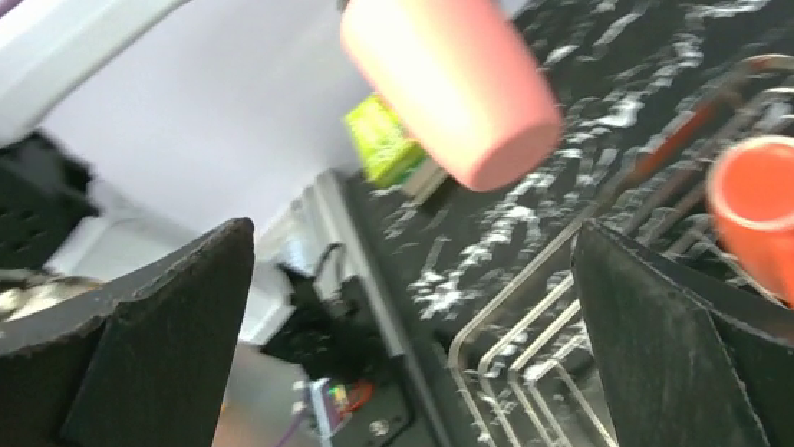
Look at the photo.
[request] 4.4 cm forward along the gripper axis — would that still leave it short of the dish rack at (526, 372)?
[reply] Yes
[request] Approach-axis distance from fingertips to the orange mug at (787, 207), please. Report lengths in centimetres. Just the number.
[reply] 8.7
[request] Would the gripper have to move left or right to meet the orange mug at (787, 207)?
[reply] right
[request] Left or right: where is the dish rack relative to the jaws?
[reply] right
